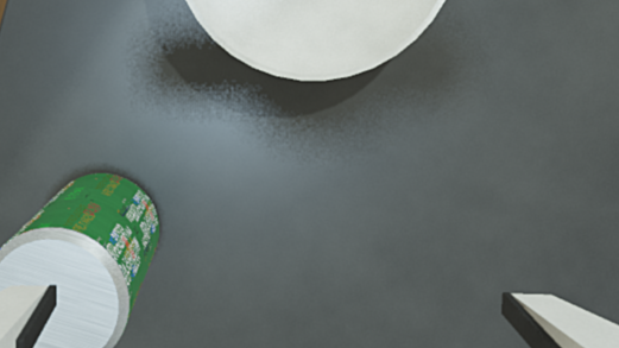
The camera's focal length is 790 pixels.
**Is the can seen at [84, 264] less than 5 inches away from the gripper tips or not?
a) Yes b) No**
b

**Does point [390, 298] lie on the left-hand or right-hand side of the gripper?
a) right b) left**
a

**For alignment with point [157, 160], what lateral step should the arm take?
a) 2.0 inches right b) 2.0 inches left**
b

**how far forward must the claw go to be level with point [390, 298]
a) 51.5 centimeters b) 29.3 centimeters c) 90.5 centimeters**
b

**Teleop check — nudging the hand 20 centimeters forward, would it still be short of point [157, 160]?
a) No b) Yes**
b

